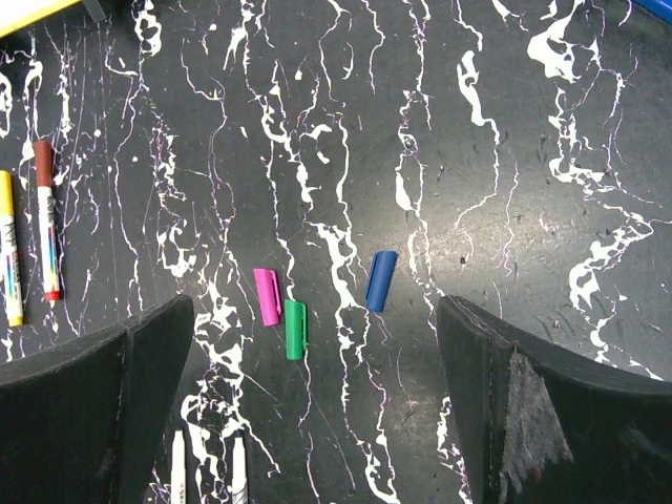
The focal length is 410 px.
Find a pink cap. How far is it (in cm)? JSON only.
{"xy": [265, 277], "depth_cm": 29.5}
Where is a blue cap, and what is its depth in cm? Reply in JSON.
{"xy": [383, 263], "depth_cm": 27.3}
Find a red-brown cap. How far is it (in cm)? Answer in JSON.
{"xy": [43, 147], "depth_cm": 36.2}
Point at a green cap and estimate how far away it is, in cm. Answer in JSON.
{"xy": [295, 310], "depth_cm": 28.7}
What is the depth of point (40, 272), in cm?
36.4
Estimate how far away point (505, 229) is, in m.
0.264
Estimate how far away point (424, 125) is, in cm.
28.2
